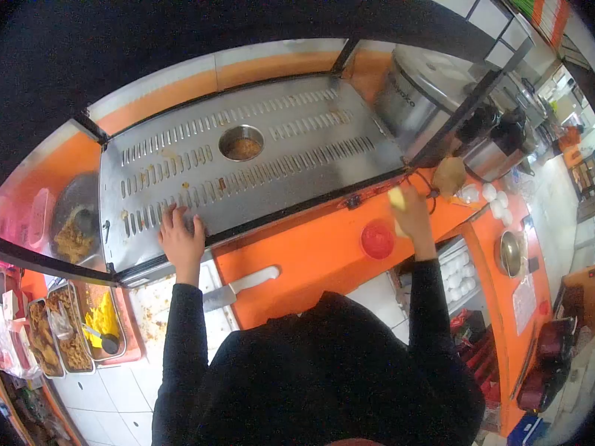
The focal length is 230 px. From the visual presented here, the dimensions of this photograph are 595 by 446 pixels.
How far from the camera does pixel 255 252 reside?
596 millimetres

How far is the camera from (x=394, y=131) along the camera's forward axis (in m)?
0.653

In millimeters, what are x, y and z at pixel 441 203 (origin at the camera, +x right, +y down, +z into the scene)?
(542, -74, 737)

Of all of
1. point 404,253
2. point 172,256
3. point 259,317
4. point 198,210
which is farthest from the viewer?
point 404,253

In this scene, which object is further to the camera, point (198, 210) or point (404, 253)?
point (404, 253)

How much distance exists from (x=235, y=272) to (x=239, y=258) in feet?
0.127

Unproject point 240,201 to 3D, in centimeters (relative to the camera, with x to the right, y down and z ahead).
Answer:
(-13.0, -4.8, 50.7)

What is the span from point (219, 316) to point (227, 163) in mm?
391

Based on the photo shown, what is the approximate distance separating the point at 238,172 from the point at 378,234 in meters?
0.411

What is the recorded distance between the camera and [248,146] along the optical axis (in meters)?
0.552

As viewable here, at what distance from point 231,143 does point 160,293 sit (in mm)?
452

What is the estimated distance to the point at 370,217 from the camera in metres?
0.700

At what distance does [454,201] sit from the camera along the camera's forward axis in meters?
0.732

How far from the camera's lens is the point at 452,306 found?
41.75 inches

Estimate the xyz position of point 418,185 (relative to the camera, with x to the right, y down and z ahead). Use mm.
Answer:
(447, -137, 750)

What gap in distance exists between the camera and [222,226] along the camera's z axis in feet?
1.620

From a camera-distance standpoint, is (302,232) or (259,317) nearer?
(259,317)

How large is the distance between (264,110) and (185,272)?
48.6cm

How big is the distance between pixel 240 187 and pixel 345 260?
1.135ft

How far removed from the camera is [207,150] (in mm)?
541

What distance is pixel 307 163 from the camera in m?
0.560

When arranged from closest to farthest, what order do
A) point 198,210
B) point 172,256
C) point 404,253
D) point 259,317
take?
1. point 172,256
2. point 198,210
3. point 259,317
4. point 404,253
